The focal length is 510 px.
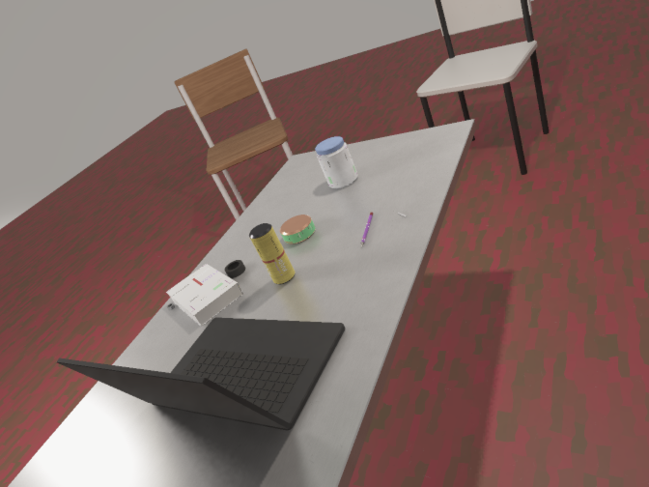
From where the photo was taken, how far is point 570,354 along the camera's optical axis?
4.733 ft

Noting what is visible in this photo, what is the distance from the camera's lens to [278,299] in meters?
1.086

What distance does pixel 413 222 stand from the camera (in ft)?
3.723

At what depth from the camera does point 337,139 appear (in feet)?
4.564

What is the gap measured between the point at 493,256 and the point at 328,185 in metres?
0.803

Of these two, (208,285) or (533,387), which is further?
(533,387)

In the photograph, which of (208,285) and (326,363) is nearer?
(326,363)

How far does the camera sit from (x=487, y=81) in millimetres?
2120

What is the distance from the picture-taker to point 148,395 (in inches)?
33.97

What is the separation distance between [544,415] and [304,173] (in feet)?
3.139

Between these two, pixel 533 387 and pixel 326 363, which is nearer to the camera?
pixel 326 363

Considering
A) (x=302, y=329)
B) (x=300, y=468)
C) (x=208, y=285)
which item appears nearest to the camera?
(x=300, y=468)

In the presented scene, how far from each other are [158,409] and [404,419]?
0.777 m

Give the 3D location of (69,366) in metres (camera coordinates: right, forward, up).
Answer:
(-0.405, 0.812, -0.195)

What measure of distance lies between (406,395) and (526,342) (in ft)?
1.288

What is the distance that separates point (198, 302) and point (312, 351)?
355 millimetres

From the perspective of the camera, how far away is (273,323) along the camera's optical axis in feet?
3.284

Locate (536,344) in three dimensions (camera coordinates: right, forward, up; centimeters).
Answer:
(62.3, 151.3, -29.7)

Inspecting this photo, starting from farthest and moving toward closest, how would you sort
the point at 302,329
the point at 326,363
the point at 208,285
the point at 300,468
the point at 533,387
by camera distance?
the point at 533,387
the point at 208,285
the point at 302,329
the point at 326,363
the point at 300,468

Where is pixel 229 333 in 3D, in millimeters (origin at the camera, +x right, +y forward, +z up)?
(-191, 1027, -181)

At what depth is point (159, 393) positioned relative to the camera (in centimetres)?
80.7

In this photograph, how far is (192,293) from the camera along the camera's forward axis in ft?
3.857

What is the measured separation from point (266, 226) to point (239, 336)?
0.235 metres
